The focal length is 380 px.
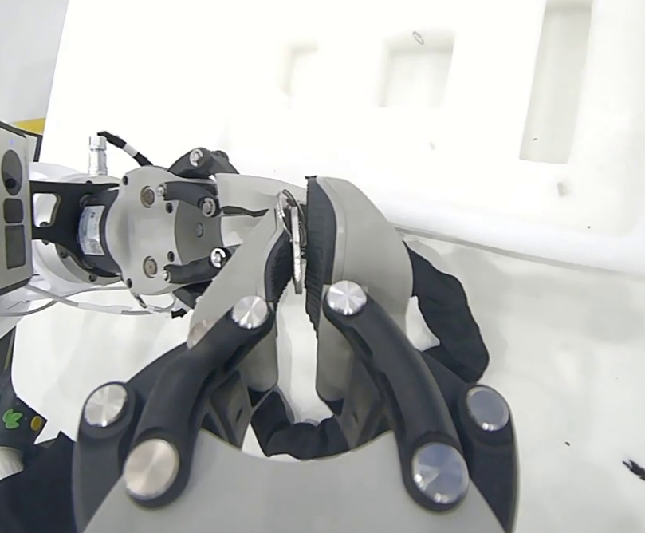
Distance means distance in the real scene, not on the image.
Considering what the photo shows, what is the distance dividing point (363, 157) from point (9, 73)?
2.87m

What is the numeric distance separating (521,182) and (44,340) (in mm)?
578

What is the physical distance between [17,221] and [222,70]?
0.697ft

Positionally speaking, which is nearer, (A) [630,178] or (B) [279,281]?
(B) [279,281]

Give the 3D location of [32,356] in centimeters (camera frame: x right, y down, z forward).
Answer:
(-39.6, 12.4, 51.1)

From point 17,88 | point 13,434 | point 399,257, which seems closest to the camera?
point 399,257

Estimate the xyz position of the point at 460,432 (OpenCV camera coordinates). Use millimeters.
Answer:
(24, 30, 73)

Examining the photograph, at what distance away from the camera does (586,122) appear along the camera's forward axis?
0.19 m

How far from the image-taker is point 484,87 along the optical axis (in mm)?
211

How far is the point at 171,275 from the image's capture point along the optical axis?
19.5 centimetres

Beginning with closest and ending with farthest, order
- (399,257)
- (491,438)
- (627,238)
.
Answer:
(491,438), (399,257), (627,238)

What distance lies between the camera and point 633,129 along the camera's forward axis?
0.18 metres

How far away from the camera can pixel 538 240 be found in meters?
0.20

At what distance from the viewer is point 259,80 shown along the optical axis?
0.28m

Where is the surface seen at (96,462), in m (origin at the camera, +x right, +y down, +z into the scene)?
(-0.039, 0.033, 0.066)

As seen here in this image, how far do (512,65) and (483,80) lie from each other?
17 millimetres

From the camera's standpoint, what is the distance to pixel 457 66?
21.7cm

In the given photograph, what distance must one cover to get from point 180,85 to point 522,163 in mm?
335

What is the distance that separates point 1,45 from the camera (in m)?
2.14

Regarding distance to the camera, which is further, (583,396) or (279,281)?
(583,396)

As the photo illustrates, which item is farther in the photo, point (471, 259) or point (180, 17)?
point (180, 17)

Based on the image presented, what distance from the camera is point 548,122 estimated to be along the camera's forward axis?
20.3 centimetres

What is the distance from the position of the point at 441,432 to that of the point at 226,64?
1.040ft
